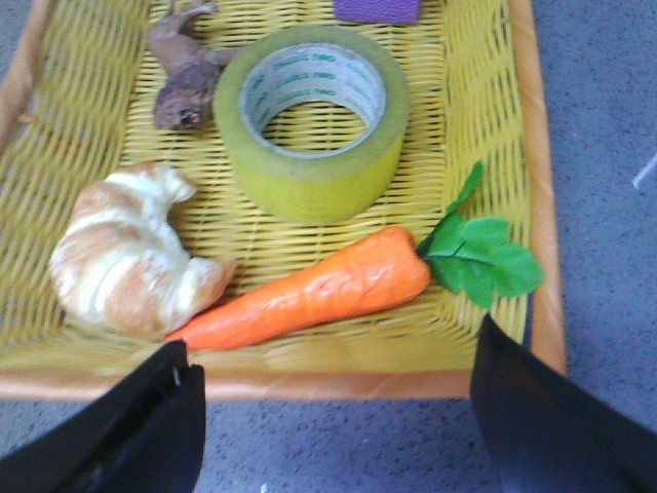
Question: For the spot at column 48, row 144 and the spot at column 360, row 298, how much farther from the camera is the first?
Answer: About 45 mm

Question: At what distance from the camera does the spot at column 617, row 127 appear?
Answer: About 343 mm

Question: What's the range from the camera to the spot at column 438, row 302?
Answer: About 282 mm

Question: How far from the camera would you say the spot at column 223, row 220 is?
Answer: About 313 mm

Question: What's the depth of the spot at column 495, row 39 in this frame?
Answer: About 301 mm

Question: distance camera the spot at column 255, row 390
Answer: About 211 mm

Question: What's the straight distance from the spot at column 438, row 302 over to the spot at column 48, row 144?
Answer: About 245 mm

